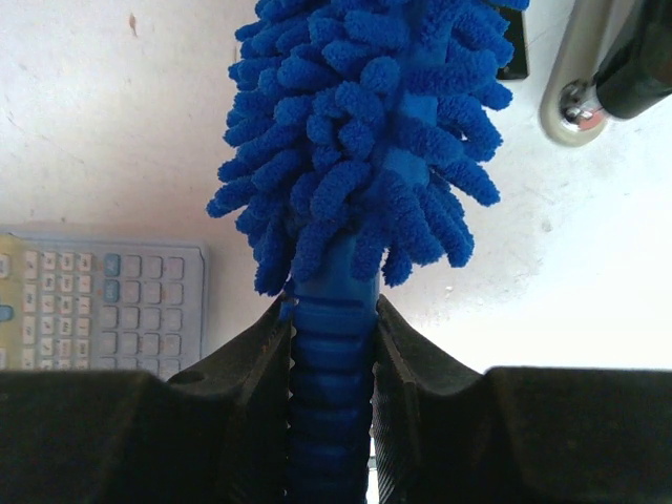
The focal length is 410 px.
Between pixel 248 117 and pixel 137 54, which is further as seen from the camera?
pixel 137 54

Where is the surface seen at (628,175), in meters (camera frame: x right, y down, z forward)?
(0.171, -0.044, 0.239)

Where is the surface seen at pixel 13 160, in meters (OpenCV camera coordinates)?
(-0.172, -0.049, 0.217)

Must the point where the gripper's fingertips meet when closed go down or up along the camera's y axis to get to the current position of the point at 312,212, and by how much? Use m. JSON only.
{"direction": "up", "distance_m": 0.028}

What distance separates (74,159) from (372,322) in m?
0.195

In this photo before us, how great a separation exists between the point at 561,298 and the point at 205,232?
0.206 m

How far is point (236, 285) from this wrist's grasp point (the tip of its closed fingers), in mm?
93

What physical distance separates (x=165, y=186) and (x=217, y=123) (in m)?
0.044

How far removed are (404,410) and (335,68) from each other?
83 mm

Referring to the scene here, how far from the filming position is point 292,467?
114 mm

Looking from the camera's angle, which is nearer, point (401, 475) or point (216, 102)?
point (401, 475)

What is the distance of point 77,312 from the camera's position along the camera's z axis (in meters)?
0.205

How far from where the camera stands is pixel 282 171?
11.2cm

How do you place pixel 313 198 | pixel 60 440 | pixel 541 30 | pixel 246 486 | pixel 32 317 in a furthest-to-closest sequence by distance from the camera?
pixel 541 30
pixel 32 317
pixel 313 198
pixel 246 486
pixel 60 440

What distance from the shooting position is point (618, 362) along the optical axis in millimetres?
241

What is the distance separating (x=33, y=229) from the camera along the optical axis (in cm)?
21.8

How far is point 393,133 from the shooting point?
0.106 metres

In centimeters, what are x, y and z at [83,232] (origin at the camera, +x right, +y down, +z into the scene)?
(-13.6, -1.0, 22.0)

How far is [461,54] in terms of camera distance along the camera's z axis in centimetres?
10.6

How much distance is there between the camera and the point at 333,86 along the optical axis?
0.109 meters

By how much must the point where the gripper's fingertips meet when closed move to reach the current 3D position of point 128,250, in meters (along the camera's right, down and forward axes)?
(-0.103, -0.018, 0.057)

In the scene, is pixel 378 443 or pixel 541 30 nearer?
pixel 378 443

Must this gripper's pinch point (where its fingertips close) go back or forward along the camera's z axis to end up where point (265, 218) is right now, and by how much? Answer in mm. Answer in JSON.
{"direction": "back", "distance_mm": 29}

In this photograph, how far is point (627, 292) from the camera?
0.790 ft

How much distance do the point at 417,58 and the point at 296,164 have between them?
4.1 centimetres

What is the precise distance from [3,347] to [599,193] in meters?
0.331

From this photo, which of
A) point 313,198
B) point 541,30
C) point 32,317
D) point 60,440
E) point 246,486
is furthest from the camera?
point 541,30
